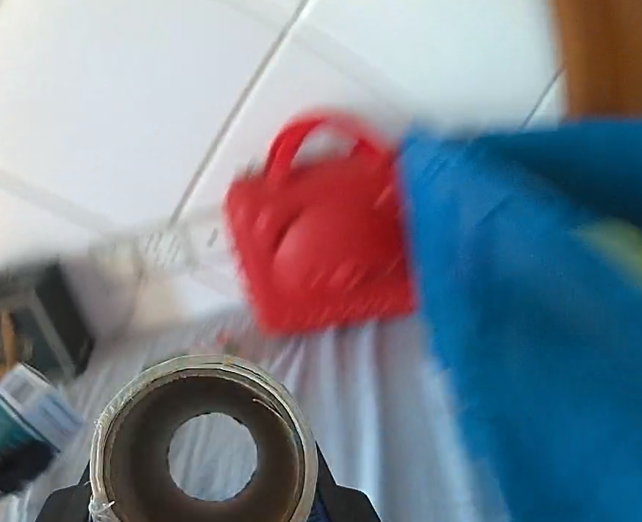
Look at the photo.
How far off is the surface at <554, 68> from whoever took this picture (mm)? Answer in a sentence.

In camera coordinates, the surface at <554, 68> has a depth of 718 mm.

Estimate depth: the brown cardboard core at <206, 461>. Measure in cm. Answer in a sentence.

Measured from the camera, the brown cardboard core at <206, 461> is 45.9 cm away.

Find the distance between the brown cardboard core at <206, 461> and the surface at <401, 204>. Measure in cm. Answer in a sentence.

In the real scene, the brown cardboard core at <206, 461> and the surface at <401, 204> are separated by 39.5 cm, point to point.

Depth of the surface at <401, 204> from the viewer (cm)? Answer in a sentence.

Seen from the camera, the surface at <401, 204> lies at a depth of 58.4 cm.

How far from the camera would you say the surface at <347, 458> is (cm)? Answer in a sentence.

In camera coordinates, the surface at <347, 458> has a depth of 44.2 cm.

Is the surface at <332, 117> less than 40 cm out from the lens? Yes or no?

No.

